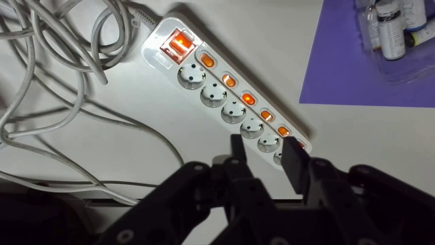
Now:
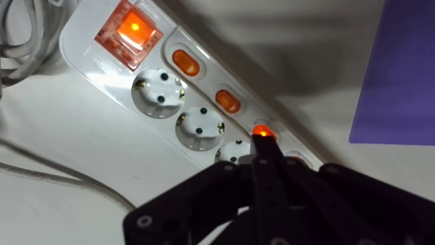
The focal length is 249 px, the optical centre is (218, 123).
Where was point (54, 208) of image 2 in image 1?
[119, 142]
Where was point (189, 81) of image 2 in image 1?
[208, 69]
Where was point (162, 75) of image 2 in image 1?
[192, 65]
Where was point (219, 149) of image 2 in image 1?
[223, 107]
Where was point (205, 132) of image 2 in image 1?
[215, 96]
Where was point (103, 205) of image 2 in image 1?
[150, 141]
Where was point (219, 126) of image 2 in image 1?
[223, 93]
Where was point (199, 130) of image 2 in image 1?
[212, 96]
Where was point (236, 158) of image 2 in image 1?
[232, 112]
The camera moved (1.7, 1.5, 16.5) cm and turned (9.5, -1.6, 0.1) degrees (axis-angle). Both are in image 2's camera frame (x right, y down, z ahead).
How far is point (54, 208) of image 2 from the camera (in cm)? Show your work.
Match in image 1: (119, 142)
Lens distortion: small
Corrected for the turn = (119, 142) rotated by (-9.5, 1.6, -0.1) degrees = (125, 184)
Parallax in x = 125 - 54 = 71 px
Pixels from centre = 125 - 218 = -93 px
Depth = (focal length * move right - pixels from centre * move ahead) / parallax = (249 * 1.7 - (-93) * 16.5) / 71 = (423.3 - (-1534.5)) / 71 = 1957.8 / 71 = 27.6 cm
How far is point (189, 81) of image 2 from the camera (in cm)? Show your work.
Match in image 1: (208, 69)
Lens distortion: small
Corrected for the turn = (208, 69) rotated by (-9.5, 1.6, -0.1) degrees = (215, 111)
Parallax in y = 111 - 81 = 30 px
Pixels from centre = 111 - 123 = -12 px
Depth = (focal length * move down - pixels from centre * move ahead) / parallax = (249 * 1.5 - (-12) * 16.5) / 30 = (373.5 - (-198)) / 30 = 571.5 / 30 = 19.1 cm
